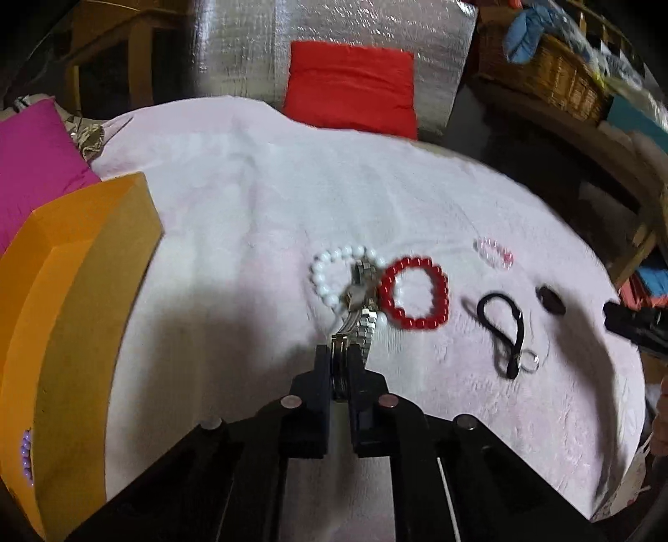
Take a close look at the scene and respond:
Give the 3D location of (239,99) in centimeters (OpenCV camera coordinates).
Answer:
(-21.0, -42.1, 43.6)

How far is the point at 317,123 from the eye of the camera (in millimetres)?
579

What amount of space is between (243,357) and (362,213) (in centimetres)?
17.3

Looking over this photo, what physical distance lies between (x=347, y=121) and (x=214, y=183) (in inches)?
19.06

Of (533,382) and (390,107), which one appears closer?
(533,382)

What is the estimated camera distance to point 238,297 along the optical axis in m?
0.163

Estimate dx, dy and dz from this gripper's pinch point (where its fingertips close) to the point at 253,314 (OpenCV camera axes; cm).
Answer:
(-5.0, -1.7, 2.6)

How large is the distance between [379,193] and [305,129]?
0.294 metres

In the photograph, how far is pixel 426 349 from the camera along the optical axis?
15.1 cm

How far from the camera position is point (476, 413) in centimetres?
12.4

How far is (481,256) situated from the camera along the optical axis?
22.3 cm

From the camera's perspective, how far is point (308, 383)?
0.088 meters

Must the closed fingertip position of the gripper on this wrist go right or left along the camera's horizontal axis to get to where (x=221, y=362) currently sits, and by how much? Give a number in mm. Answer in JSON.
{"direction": "left", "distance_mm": 64}

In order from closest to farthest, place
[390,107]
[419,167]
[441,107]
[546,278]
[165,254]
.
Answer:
1. [165,254]
2. [546,278]
3. [419,167]
4. [390,107]
5. [441,107]

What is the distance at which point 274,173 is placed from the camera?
288 millimetres

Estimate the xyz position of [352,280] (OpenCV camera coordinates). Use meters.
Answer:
(0.013, -0.004, 0.180)

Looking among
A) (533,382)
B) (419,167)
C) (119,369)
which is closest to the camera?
(119,369)

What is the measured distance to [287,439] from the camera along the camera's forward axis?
0.064 metres

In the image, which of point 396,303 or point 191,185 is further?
point 191,185

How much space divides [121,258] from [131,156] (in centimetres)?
42.0

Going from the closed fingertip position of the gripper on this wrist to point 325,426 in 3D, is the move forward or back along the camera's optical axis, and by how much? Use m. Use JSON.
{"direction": "back", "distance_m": 0.061}

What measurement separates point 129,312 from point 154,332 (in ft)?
0.105

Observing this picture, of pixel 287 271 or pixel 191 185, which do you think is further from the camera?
pixel 191 185

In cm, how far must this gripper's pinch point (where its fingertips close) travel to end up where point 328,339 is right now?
2.0

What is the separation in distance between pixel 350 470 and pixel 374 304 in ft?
0.337

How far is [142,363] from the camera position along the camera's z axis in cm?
12.4

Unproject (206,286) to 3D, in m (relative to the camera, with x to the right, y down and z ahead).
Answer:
(-0.091, 0.000, 0.167)
